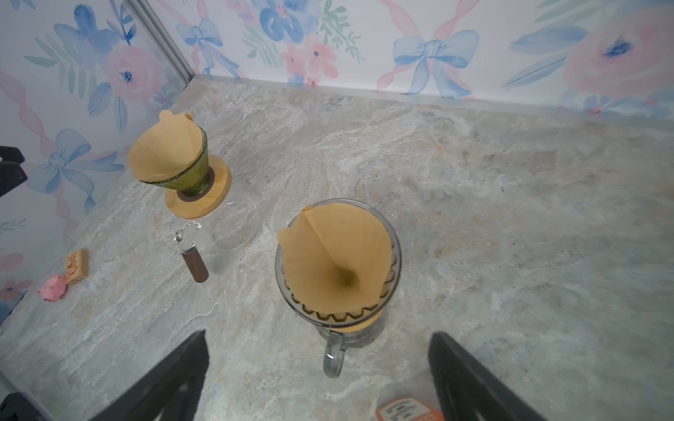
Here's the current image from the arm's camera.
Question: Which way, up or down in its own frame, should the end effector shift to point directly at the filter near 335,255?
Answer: Move the gripper down.

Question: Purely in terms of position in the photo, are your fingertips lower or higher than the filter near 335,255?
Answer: The fingertips are lower in the photo.

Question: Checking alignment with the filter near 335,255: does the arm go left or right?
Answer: The answer is right.

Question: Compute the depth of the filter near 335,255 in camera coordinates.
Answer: 25.4 cm or so.

